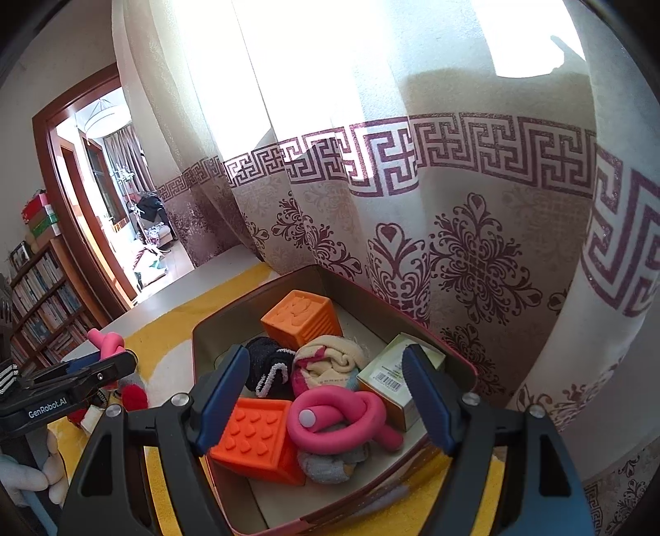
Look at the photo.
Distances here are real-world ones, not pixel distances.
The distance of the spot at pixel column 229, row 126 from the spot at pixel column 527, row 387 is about 0.468 meters.
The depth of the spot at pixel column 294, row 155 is 0.227 meters.
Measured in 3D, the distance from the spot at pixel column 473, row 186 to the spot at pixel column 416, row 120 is 0.075 meters.
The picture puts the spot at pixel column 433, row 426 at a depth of 0.070 meters.
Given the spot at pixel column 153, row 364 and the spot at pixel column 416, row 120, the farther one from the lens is the spot at pixel column 153, row 364.
